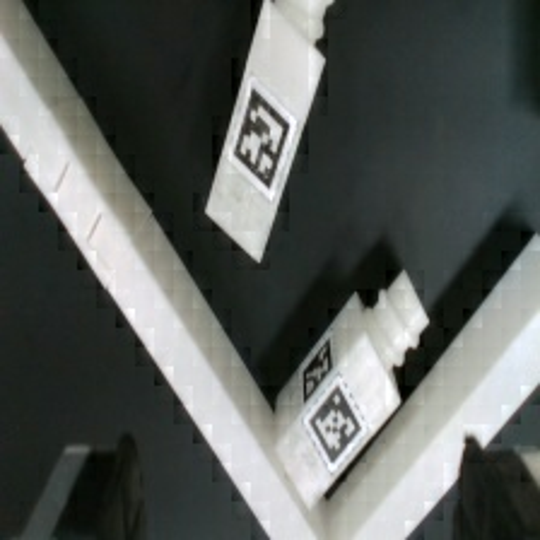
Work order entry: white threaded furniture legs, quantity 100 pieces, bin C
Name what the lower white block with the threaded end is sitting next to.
The V-shaped corner of the white rails
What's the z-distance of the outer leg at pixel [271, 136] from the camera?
around 17.7 cm
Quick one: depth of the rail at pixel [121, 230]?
around 19.0 cm
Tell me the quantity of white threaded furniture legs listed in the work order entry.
The work order lists 100 pieces.
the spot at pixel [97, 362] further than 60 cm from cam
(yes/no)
no
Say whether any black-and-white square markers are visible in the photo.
Yes, there are.
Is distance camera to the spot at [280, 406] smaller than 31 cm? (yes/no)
yes
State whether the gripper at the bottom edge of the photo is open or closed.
The gripper is open, with its two fingers far apart.
